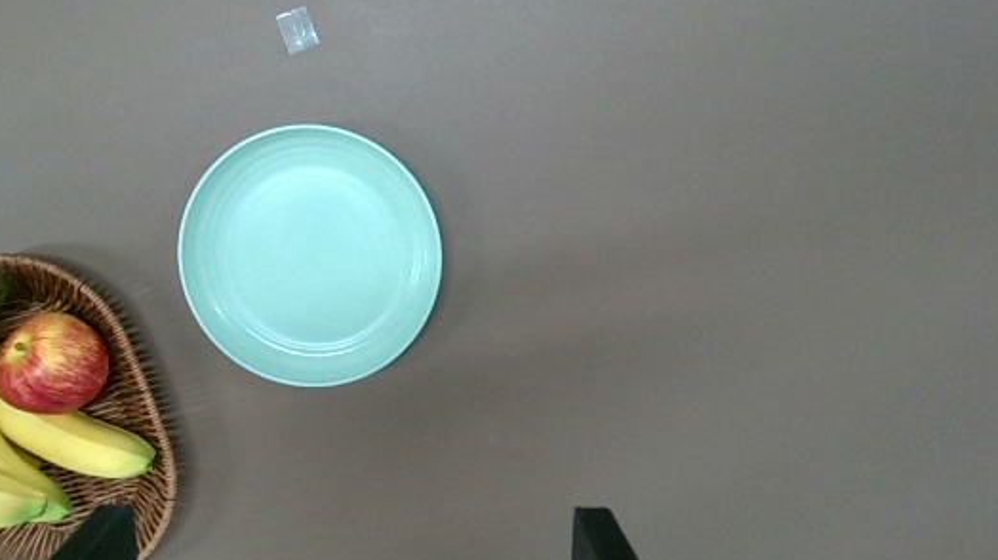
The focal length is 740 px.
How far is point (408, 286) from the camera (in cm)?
56.5
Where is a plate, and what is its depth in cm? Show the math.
Pixel: (311, 254)
Edge pixels: (178, 256), (442, 256)
Apparent span = 442 - 178 = 264 px
Actual span ≈ 19.9 cm
Distance = focal length · actual span / apparent span = 740 · 19.9 / 264 = 55.8 cm
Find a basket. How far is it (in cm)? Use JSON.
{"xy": [141, 406], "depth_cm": 58.9}
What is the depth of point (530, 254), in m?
0.567
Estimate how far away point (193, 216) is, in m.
0.554
